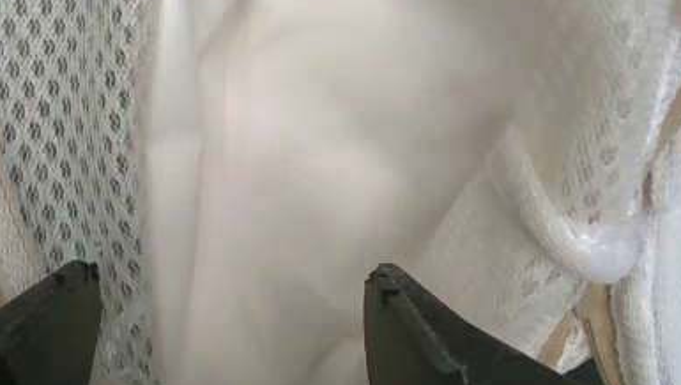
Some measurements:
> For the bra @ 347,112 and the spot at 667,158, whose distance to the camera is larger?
the bra @ 347,112
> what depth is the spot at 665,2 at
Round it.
12 centimetres
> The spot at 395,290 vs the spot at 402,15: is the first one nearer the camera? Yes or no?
yes
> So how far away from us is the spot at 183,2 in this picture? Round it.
15 centimetres
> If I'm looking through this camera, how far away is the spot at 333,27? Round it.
19 centimetres
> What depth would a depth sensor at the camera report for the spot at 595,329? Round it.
17 centimetres
